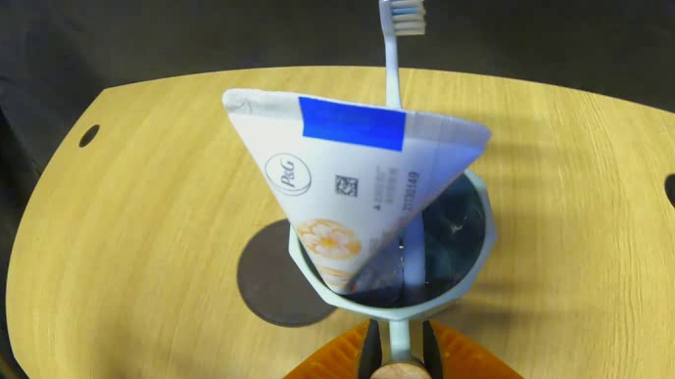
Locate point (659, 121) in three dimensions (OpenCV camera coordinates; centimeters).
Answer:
(41.2, -10.4, 23.7)

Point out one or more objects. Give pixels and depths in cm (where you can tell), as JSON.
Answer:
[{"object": "coaster", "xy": [267, 288]}, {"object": "toothpaste", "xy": [354, 190], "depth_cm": 7.9}, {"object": "toothbrush", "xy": [392, 71]}, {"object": "cup", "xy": [393, 298], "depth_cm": 12.9}]

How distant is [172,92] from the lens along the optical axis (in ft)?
1.449

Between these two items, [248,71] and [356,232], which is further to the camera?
[248,71]

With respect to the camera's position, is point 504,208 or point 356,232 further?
point 504,208

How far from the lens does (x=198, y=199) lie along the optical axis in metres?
0.314

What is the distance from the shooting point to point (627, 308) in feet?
0.538

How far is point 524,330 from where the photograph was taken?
183 mm

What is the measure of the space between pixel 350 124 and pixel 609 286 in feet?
0.897

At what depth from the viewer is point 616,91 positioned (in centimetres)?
25.2

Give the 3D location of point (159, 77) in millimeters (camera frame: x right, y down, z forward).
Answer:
(-320, -213, 453)

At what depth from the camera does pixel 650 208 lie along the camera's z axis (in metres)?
0.198

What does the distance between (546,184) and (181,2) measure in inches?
19.49

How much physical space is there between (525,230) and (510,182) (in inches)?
2.08

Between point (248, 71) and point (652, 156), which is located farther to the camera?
point (248, 71)

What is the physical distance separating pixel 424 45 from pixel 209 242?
0.324 metres

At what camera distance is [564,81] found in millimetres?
281

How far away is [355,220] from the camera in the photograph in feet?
0.283
